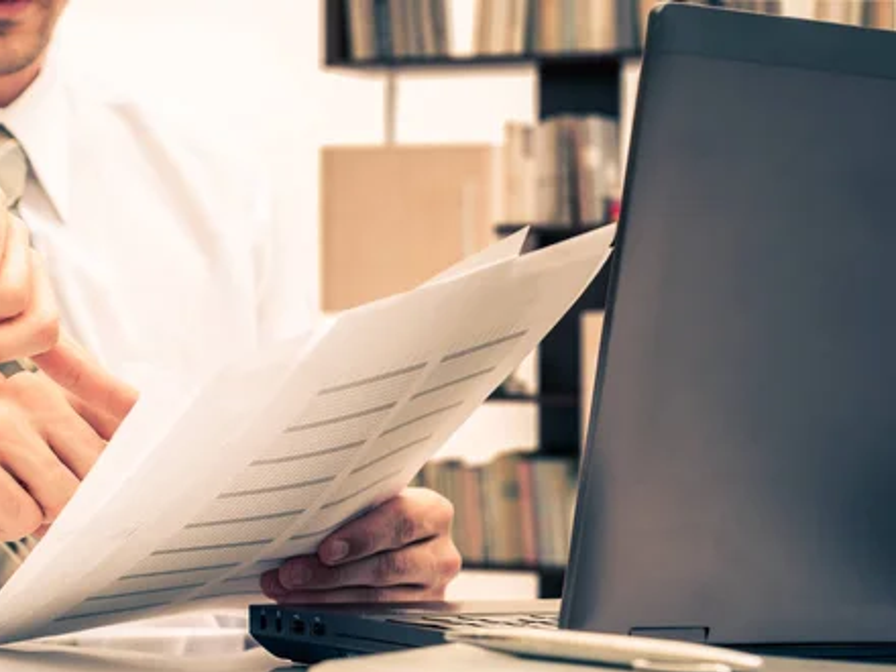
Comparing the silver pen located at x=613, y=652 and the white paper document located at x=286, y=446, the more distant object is the white paper document.
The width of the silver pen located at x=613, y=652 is 1 cm.
